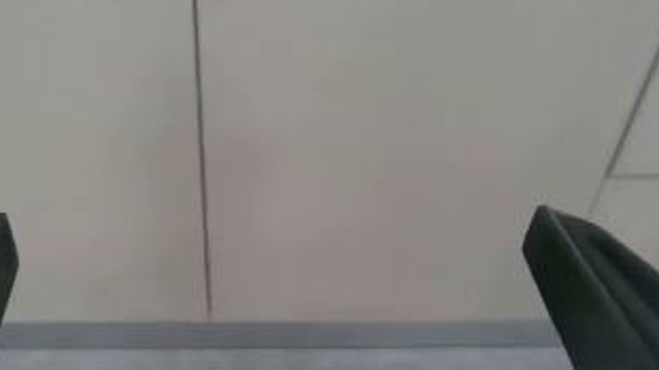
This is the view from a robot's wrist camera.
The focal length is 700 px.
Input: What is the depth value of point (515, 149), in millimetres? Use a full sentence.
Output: The distance from the camera to point (515, 149) comes out to 725 mm.
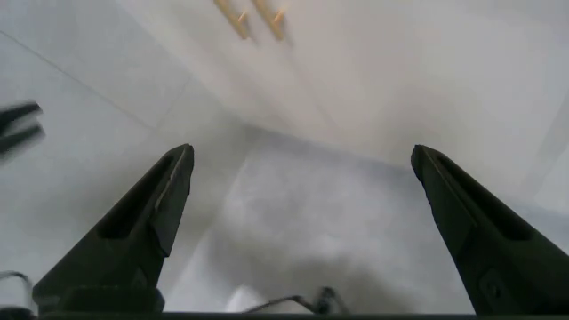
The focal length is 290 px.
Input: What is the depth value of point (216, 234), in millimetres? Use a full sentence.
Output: The distance from the camera to point (216, 234) comes out to 1108 mm.
